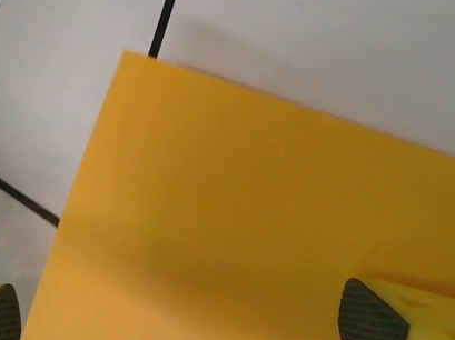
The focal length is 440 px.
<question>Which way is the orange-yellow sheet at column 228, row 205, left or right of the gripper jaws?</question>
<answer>Right</answer>
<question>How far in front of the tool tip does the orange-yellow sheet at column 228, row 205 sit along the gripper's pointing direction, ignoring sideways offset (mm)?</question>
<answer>28 mm</answer>
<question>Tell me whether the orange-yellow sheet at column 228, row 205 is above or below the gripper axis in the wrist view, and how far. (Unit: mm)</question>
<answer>6 mm up</answer>
